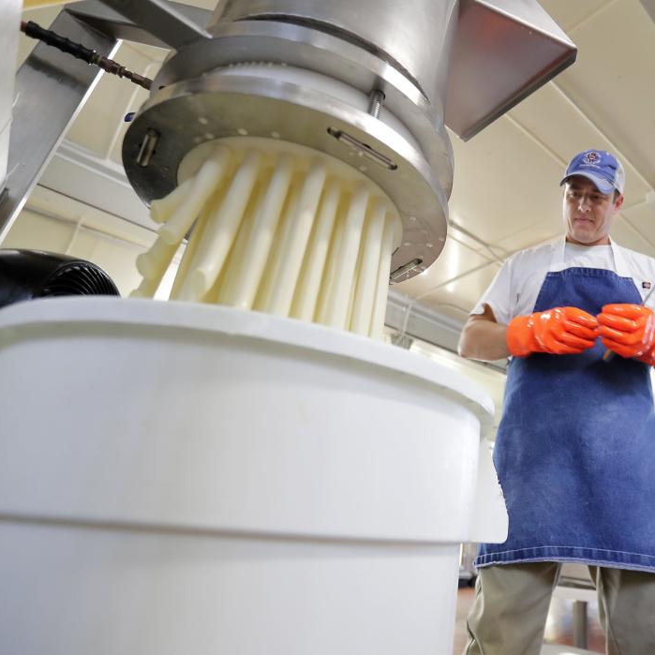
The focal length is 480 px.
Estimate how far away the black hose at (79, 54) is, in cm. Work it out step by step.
Edges: (20, 24), (151, 85)
Real size ≈ 13.7 cm
Size in the image = √((151 - 20)² + (85 - 24)²) = 145 px
Distance from the camera = focal length × real size / size in the image = 480 × 13.7 / 145 = 45.4 cm
